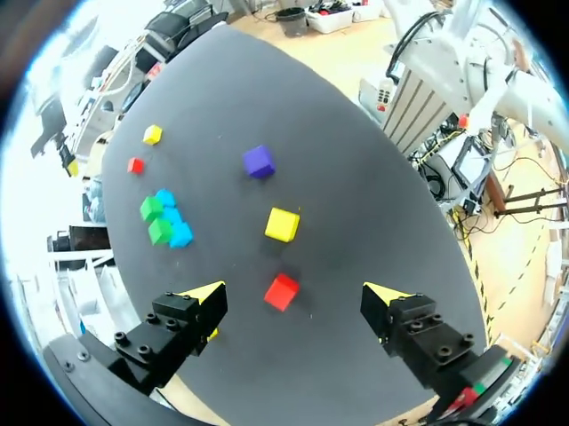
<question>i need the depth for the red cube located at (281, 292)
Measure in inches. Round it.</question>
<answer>8</answer>
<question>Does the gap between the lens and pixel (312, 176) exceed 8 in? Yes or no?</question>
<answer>Yes.</answer>
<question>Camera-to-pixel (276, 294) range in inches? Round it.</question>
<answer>8</answer>
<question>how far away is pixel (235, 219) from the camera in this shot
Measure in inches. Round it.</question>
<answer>10</answer>
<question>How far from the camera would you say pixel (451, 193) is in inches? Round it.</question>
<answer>25</answer>
